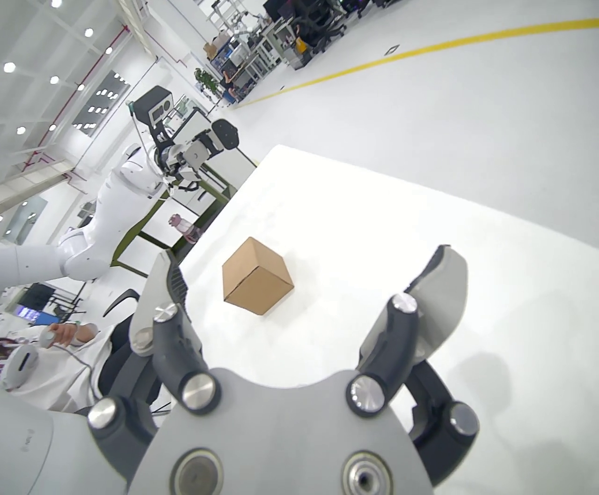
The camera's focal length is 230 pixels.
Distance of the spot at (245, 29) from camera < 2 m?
nope
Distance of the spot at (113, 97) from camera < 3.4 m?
nope
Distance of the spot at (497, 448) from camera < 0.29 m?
yep
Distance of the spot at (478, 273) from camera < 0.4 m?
yep
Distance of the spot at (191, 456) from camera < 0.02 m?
nope
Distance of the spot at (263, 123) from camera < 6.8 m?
yep
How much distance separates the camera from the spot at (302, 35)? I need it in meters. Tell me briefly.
The camera is separated from the spot at (302, 35) by 3.13 m.
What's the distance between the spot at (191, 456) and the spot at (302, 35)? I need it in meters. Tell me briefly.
Straight-line distance, the spot at (191, 456) to the spot at (302, 35): 4.28 m.
